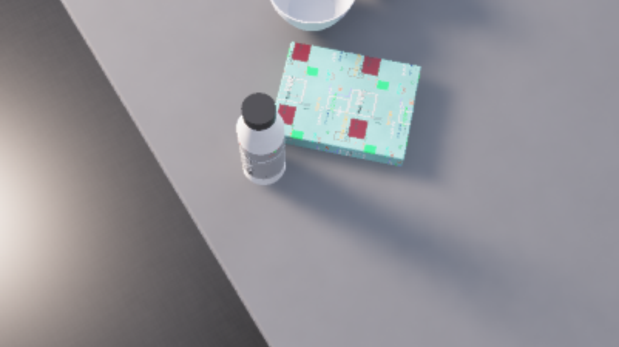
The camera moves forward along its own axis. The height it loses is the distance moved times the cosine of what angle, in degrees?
22°

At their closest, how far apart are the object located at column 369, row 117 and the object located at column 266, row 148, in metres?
0.006 m

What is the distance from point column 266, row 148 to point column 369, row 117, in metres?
0.136 m

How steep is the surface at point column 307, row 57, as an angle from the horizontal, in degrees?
0°

